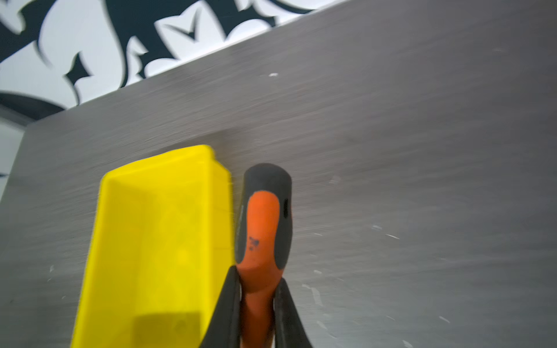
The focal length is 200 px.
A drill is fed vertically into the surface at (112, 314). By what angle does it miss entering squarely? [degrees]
88°
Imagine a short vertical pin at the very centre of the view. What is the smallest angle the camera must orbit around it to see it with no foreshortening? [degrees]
66°
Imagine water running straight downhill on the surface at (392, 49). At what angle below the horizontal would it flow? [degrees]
0°
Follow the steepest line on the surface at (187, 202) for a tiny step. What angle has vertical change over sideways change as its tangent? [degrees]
1°
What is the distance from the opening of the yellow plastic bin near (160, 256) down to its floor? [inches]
2.8 inches
